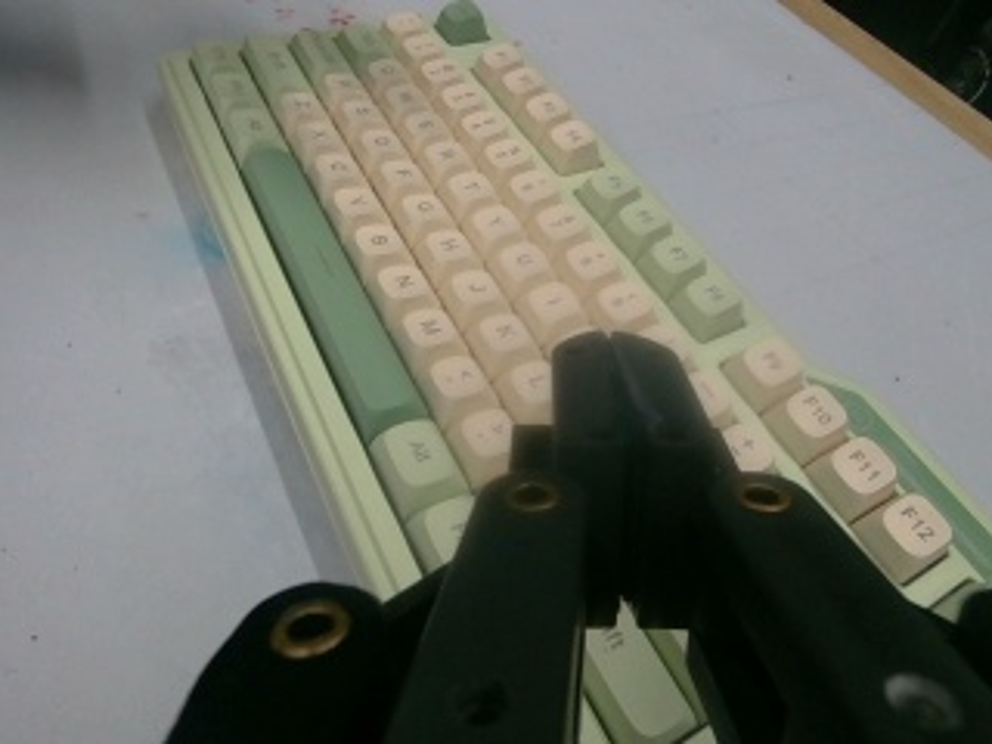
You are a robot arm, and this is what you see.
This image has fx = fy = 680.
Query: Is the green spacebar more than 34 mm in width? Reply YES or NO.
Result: NO.
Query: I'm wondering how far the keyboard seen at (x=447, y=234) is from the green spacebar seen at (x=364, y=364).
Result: 56 mm.
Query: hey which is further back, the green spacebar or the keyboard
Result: The keyboard.
